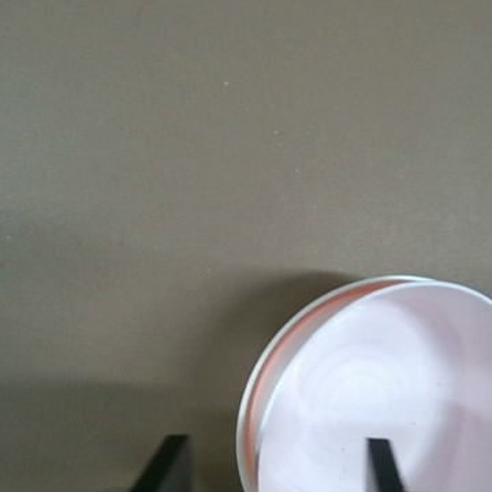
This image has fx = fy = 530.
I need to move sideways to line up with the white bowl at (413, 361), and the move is 5 cm to the right.
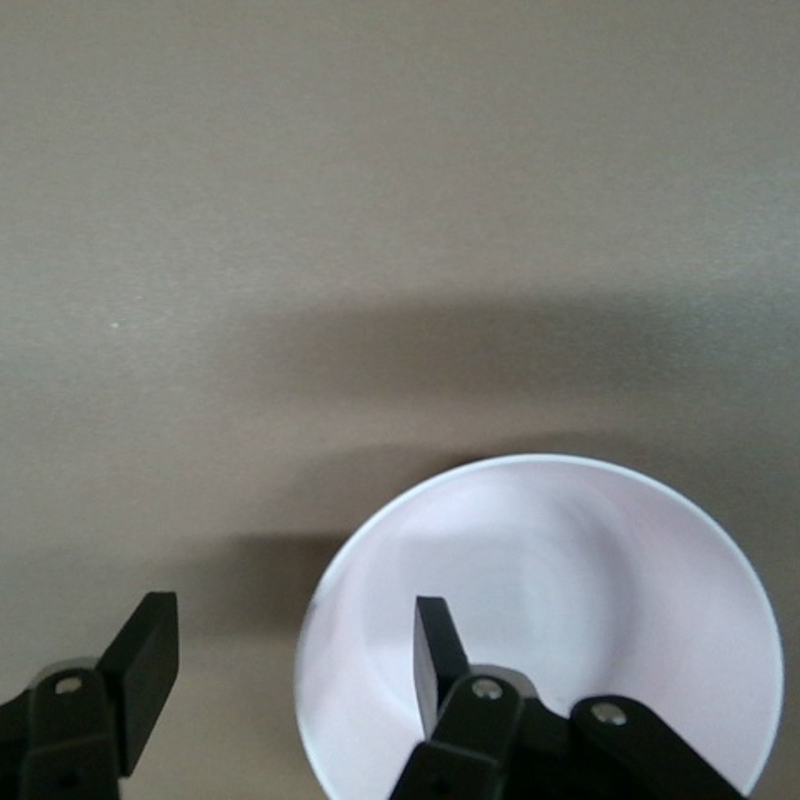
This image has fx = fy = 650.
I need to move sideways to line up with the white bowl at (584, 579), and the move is 9 cm to the right.
